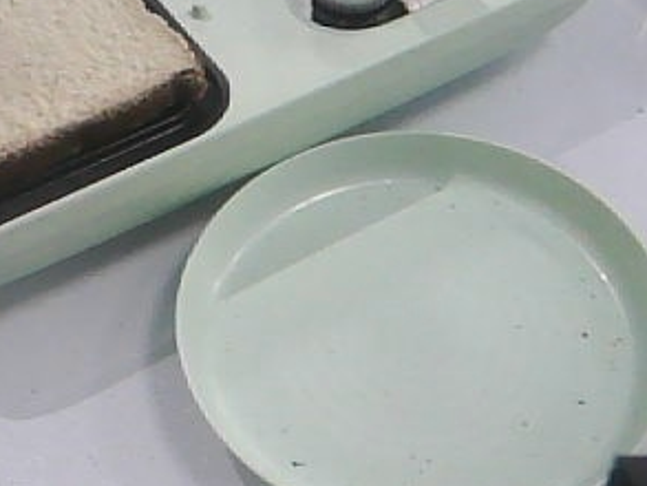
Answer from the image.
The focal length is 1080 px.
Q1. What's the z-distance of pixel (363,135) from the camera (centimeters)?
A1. 46.1 cm

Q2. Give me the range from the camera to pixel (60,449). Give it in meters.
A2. 0.392 m

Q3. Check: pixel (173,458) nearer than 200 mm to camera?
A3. no

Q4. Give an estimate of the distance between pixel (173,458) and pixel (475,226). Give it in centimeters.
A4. 15.9 cm

